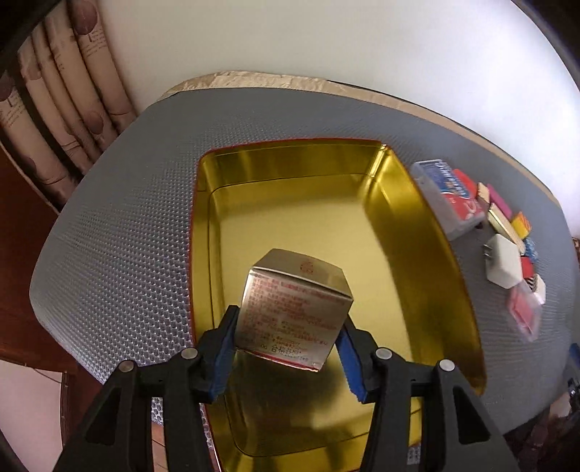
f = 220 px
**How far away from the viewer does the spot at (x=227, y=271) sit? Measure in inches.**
approximately 7.0 in

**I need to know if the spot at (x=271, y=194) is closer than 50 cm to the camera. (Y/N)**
Y

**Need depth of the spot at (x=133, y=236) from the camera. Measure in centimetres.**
approximately 19.4 cm

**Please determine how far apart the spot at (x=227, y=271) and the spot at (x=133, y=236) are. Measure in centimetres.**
approximately 11.7 cm

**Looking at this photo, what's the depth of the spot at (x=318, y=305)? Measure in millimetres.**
approximately 88 mm

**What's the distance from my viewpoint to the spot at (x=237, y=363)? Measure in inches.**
approximately 5.6 in

